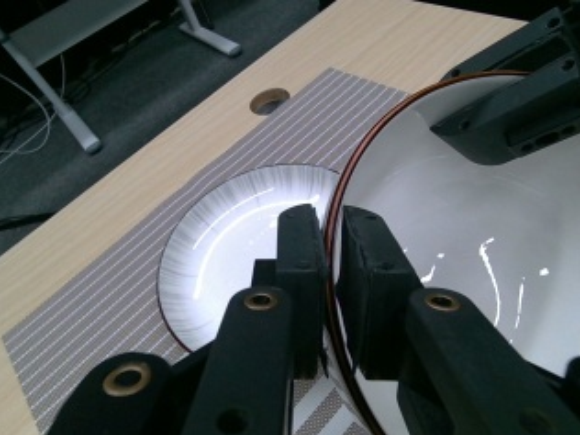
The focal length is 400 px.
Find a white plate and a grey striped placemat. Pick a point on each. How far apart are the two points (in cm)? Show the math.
White plate: at (224, 234), depth: about 35.5 cm
Grey striped placemat: at (98, 322), depth: about 34.4 cm
Difference in the image plane: about 13.2 cm
Depth difference = 35.5 - 34.4 = 1.1 cm
Straight-line distance = sqrt(difference in the image plane^2 + depth difference^2) = sqrt(13.2^2 + 1.1^2) = 13.2 cm
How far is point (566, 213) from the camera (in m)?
0.134
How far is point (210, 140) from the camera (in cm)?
45.9
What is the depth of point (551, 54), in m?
0.107
